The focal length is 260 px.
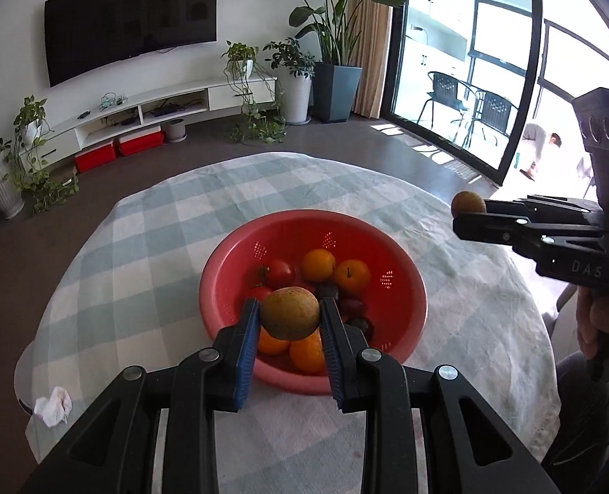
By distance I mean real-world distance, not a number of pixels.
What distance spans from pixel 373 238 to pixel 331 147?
5.359ft

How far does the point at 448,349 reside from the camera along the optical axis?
0.233 m

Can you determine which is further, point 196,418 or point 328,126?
point 328,126

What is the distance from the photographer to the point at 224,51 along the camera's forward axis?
1.552 meters

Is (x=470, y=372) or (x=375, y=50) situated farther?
(x=375, y=50)

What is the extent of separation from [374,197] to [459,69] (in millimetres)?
2630

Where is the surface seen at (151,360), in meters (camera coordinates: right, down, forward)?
(-0.146, 0.112, 0.200)

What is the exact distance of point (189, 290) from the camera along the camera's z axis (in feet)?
0.873

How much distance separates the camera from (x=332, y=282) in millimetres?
268

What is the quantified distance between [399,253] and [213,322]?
0.186 m

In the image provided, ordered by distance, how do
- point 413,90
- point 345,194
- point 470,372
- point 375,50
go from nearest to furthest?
point 470,372, point 345,194, point 375,50, point 413,90

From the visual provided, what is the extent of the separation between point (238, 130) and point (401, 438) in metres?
2.043

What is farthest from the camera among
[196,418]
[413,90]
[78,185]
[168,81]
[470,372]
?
[413,90]

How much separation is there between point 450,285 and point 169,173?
5.088 ft

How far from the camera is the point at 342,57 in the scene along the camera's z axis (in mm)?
1738

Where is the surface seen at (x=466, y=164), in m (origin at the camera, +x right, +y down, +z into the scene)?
(1.439, -0.711, 1.863)

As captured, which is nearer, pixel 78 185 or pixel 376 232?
pixel 376 232

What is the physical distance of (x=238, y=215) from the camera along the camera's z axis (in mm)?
366

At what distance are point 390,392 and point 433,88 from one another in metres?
2.872

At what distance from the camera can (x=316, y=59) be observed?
1899 mm

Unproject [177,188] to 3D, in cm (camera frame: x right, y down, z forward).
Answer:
(-22.3, -10.2, 40.8)

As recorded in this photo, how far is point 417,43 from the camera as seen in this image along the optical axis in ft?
6.314

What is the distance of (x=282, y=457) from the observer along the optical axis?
15.8 centimetres
